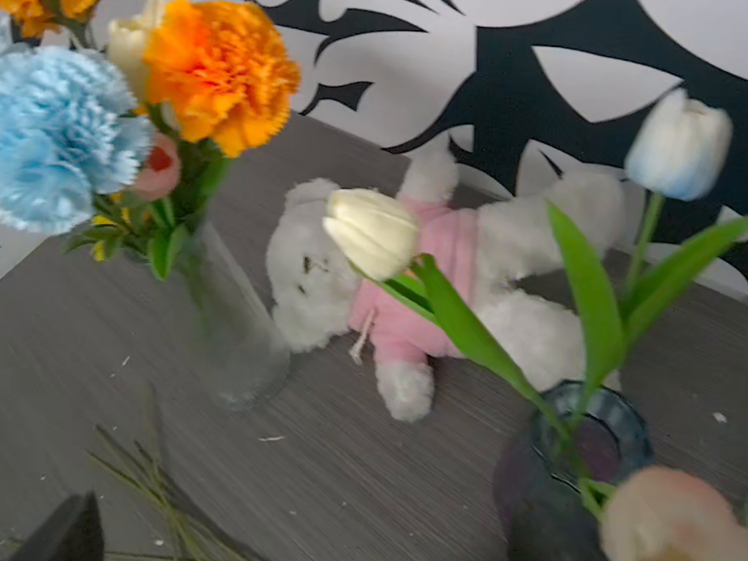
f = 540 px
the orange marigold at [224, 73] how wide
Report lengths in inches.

2.6 in

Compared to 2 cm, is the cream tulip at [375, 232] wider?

yes

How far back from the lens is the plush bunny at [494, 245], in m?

0.450 m

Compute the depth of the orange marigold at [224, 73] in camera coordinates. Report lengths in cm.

24.5 cm

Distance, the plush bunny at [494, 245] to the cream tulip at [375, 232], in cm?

24.6 cm

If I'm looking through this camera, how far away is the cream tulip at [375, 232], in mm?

235 mm

